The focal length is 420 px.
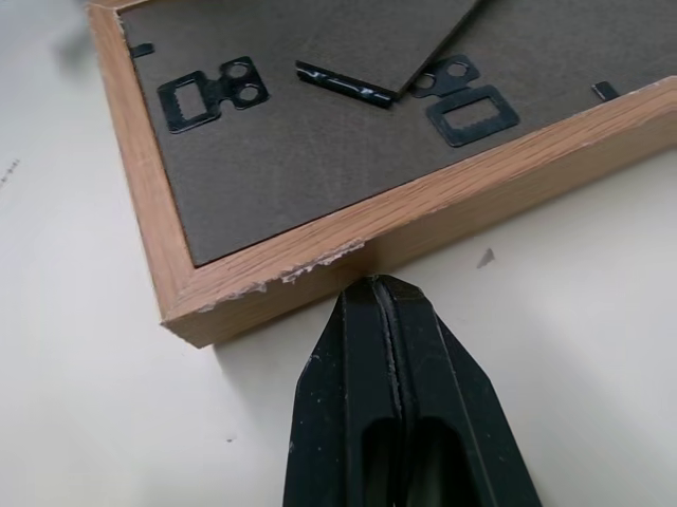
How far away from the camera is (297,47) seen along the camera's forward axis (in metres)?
0.117

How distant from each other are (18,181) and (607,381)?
0.179 metres

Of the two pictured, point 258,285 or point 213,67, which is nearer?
point 258,285

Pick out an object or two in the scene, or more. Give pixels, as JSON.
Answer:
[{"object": "black hanger clips", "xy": [212, 94]}]

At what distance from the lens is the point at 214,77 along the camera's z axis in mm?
116

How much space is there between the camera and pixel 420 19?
0.118m

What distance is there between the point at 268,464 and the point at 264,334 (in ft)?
0.095

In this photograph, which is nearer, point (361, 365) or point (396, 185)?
point (361, 365)

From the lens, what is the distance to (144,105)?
0.369ft

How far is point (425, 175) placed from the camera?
91 mm

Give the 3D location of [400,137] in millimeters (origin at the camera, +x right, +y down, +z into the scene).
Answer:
(16, -27, 98)

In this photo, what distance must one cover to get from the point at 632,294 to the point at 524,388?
0.122ft

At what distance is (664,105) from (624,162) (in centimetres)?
1.7

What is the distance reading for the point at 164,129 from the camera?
10.8 cm

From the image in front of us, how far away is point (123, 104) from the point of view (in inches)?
4.47

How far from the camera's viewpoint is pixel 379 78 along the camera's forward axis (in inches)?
4.16

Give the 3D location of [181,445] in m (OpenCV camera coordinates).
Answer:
(-0.035, 0.044, 0.095)
